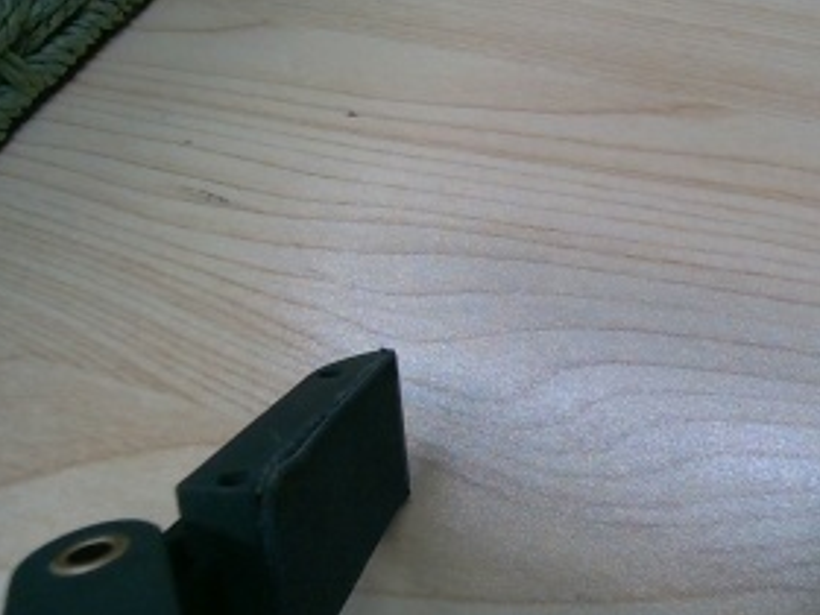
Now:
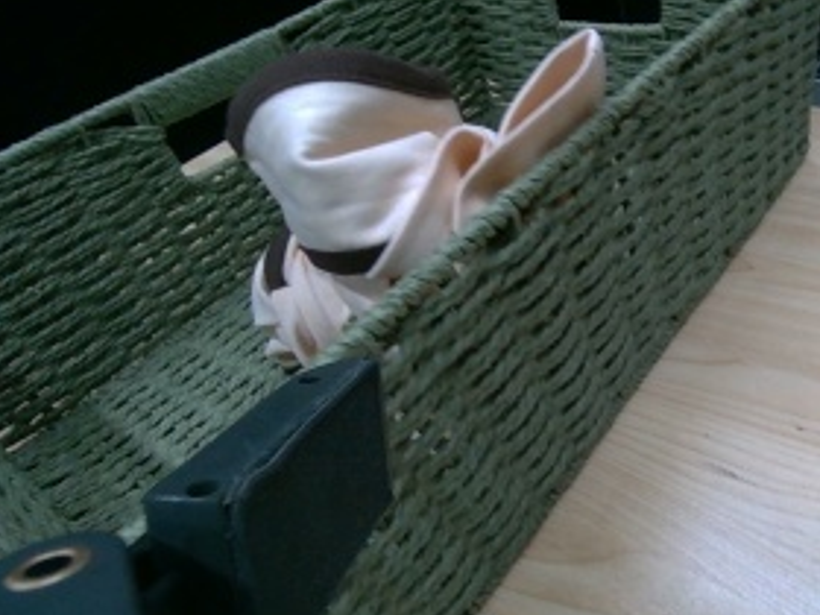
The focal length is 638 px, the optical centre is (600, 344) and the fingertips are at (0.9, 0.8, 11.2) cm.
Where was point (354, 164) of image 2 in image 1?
out of view
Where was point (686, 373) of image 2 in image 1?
[168, 48]
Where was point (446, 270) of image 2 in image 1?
out of view
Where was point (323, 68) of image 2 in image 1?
out of view
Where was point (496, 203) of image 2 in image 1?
out of view
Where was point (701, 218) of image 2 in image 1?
out of view
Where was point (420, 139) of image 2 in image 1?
out of view
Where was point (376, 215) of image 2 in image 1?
out of view
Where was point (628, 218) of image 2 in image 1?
out of view
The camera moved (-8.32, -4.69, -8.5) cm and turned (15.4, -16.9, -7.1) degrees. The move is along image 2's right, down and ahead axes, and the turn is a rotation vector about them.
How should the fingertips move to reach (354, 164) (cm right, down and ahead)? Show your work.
Match in image 1: out of view, so can't triangulate
Depth by eye: about 16.3 cm
Right of the camera = (x - centre x) * depth / focal length = (354 - 600) * 16.3 / 638 = -6.3 cm
Down from the camera = (y - centre y) * depth / focal length = (164 - 344) * 16.3 / 638 = -4.6 cm
Offset = (right, down, depth) - fingertips = (-6.3, -4.6, 16.3) - (0.9, 0.8, 11.2) = (-7.2, -5.4, 5.1) cm
Between the fingers? no
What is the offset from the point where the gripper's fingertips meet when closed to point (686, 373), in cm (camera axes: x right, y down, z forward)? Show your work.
Match in image 1: (168, 48)
Lens distortion: small
Corrected for the turn = (168, 48) rotated by (-15.4, 16.9, 7.1) degrees = (446, 231)
Shift in x = 446 - 686 = -240 px
Pixels from centre = 446 - 600 = -154 px
Depth = (focal length * move right - pixels from centre * move ahead) / shift = (638 * (-8.32) - (-154) * (-8.5)) / (-240) = (-5308.16 - 1309) / (-240) = -6617.16 / (-240) = 27.6 cm
Right of the camera = (x - centre x) * depth / focal length = (686 - 600) * 27.6 / 638 = 3.7 cm
Down from the camera = (y - centre y) * depth / focal length = (373 - 344) * 27.6 / 638 = 1.3 cm
Offset = (right, down, depth) - fingertips = (3.7, 1.3, 27.6) - (0.9, 0.8, 11.2) = (2.8, 0.5, 16.4) cm
Between the fingers? no
